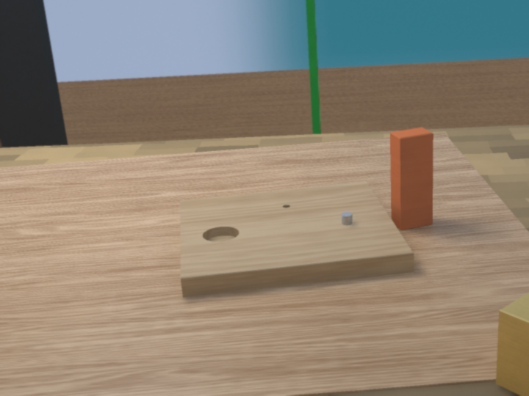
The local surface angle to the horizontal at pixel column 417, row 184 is 90 deg.
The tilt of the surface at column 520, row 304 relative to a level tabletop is 0 deg.
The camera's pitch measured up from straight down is 69 deg.
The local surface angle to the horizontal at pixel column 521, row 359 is 90 deg.
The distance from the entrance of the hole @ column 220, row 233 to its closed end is 0.8 centimeters.
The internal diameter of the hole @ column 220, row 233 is 2.8 centimeters.
